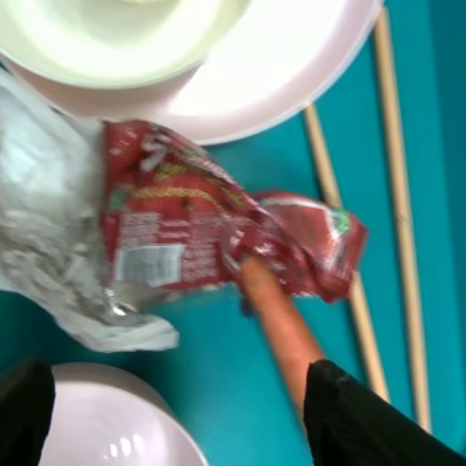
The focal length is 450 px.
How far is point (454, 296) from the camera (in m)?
0.230
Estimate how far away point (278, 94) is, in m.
0.200
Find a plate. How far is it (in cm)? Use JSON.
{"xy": [287, 48], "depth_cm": 20.5}
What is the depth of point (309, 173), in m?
0.216
